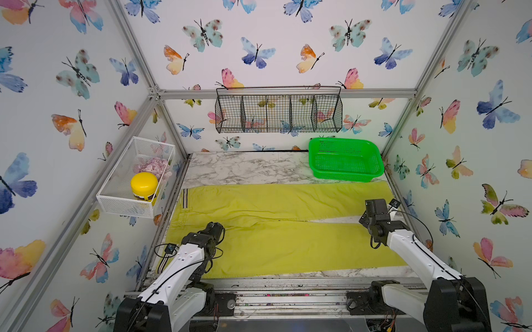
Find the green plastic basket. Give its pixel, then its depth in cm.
(346, 159), 121.5 cm
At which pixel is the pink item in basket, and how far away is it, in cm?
(160, 167), 70.1 cm
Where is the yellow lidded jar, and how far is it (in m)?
(144, 185), 0.642 m
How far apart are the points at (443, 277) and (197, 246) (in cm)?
58.2
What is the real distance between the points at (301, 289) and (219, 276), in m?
0.32
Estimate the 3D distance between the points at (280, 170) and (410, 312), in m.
0.80
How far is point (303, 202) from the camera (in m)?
1.02
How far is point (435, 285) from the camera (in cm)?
41.5
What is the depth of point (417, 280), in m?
0.82
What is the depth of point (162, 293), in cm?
43.9
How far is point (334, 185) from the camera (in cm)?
110.0
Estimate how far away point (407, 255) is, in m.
0.53
